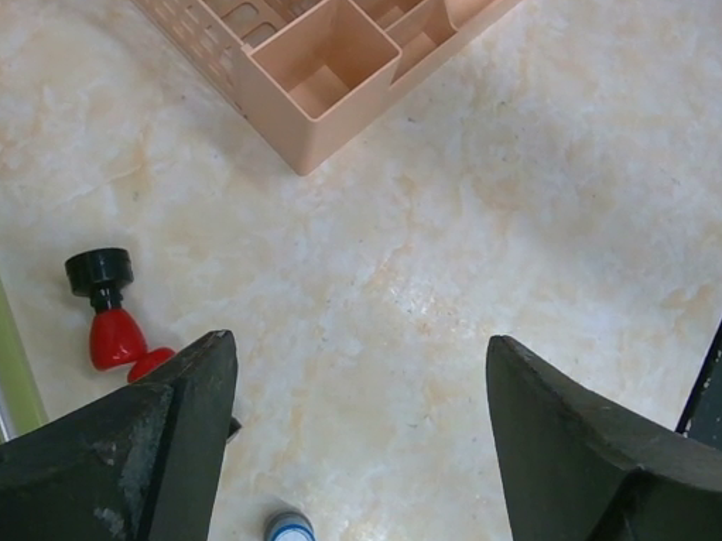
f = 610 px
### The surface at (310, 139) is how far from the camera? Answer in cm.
about 41.0cm

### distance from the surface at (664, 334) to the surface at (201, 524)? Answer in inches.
about 18.1in

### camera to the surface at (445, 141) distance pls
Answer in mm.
about 500mm

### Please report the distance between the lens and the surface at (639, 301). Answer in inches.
about 19.4in

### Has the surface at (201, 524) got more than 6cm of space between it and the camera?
yes

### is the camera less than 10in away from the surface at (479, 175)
no

